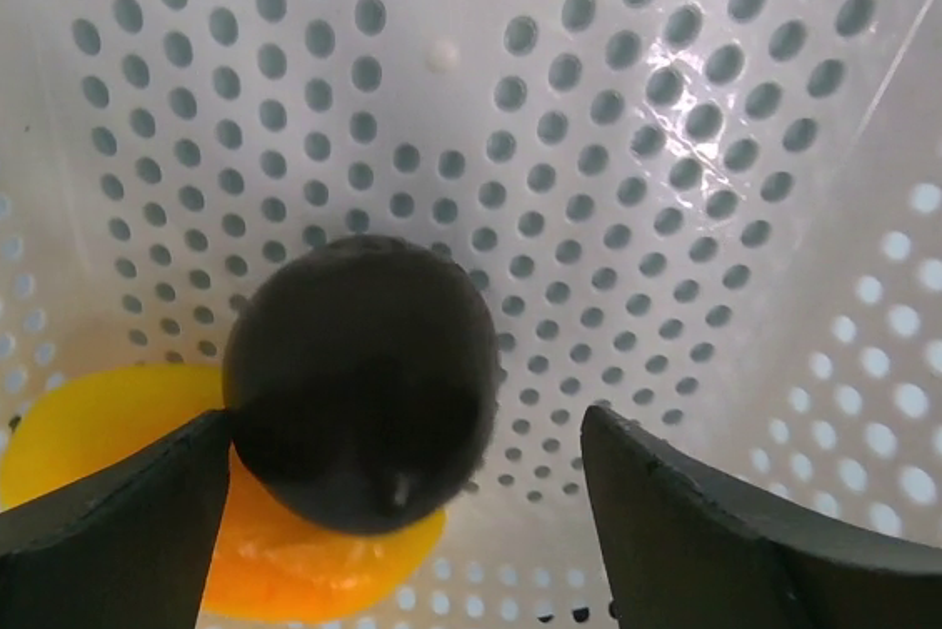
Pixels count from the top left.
> How far ahead of your fingertips is the white perforated basket seen at (669, 144), counting only the way the gripper faces in cm? Tell me briefly.
4.5cm along the approach axis.
> Quick one: lateral offset from the jaws to the white perforated basket seen at (669, 144) in cm? Tell me briefly.
Something like 6.0cm right.
